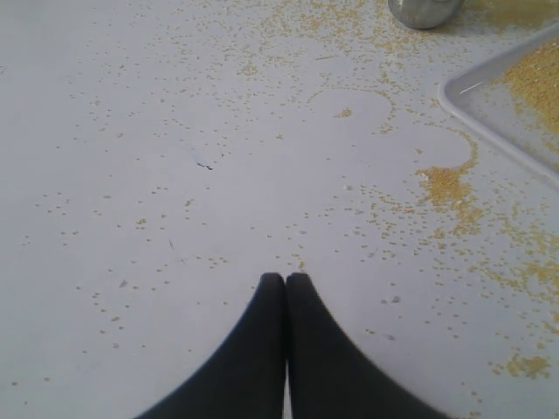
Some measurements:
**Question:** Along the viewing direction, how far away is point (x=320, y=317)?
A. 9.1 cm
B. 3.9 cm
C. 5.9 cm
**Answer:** A.

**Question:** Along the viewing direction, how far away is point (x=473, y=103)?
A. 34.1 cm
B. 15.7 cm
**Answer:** A.

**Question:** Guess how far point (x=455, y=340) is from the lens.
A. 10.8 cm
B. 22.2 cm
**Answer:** B.

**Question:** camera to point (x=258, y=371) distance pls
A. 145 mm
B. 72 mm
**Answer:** B.

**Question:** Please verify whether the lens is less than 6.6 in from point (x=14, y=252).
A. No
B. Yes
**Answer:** A.

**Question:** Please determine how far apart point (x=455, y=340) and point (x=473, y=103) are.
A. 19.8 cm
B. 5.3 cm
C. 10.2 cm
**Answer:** A.

